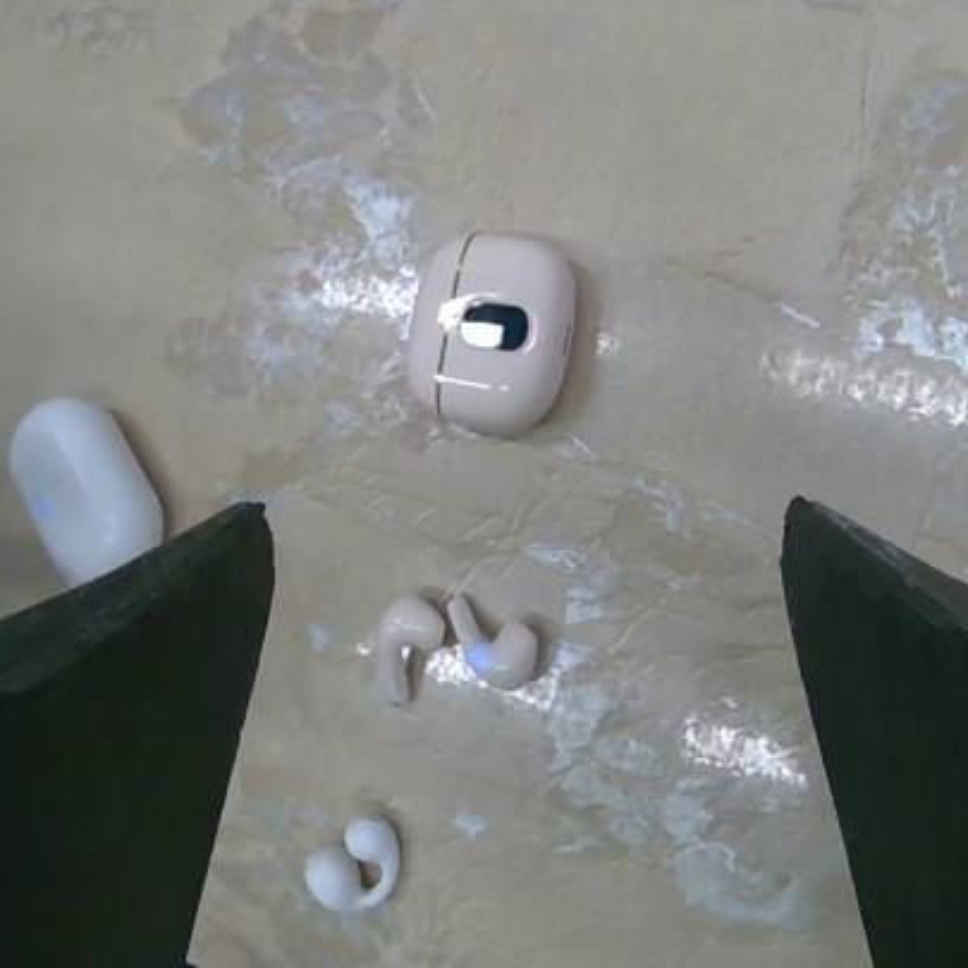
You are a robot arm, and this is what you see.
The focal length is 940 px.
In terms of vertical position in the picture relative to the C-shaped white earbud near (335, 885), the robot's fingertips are further up.
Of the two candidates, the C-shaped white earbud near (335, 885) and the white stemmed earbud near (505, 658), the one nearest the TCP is the white stemmed earbud.
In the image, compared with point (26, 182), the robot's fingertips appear lower.
